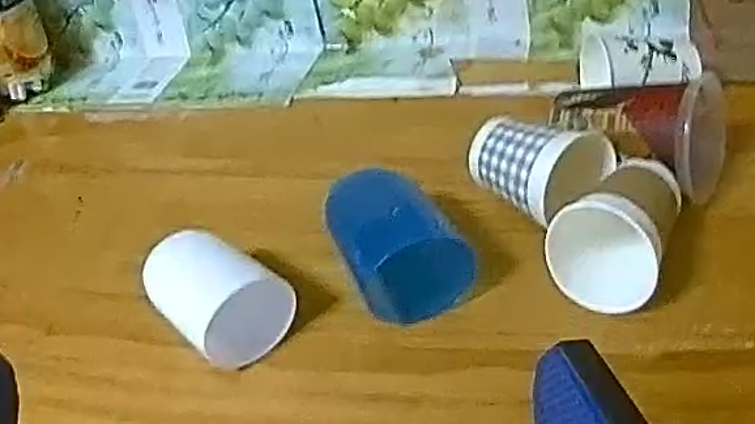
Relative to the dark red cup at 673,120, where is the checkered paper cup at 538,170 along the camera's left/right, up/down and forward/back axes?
8.8 cm to the left, 3.1 cm down, 1.5 cm forward
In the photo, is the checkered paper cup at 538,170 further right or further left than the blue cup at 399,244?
Right
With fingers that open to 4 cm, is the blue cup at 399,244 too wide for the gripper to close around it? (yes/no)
Yes
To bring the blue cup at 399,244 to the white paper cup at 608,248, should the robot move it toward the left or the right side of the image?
Right
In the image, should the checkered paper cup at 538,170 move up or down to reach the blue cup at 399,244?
Down
